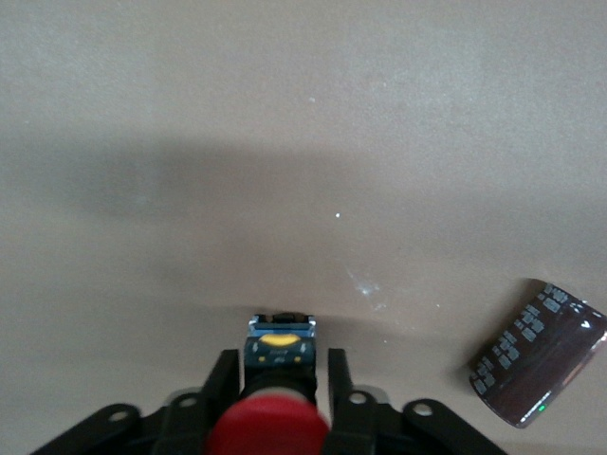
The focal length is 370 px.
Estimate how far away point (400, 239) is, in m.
0.168
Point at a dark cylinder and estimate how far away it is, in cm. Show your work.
Pixel: (540, 354)
Edges: (489, 407), (585, 303)
Apparent size = sqrt((585 - 489)^2 + (407 - 303)^2) = 142 px
True size ≈ 6.1 cm
Distance from the camera = focal length * true size / apparent size = 370 * 6.1 / 142 = 15.9 cm
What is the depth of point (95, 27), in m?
0.149
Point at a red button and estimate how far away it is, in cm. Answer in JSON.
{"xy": [267, 429], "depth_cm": 11.1}
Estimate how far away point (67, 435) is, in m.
0.100
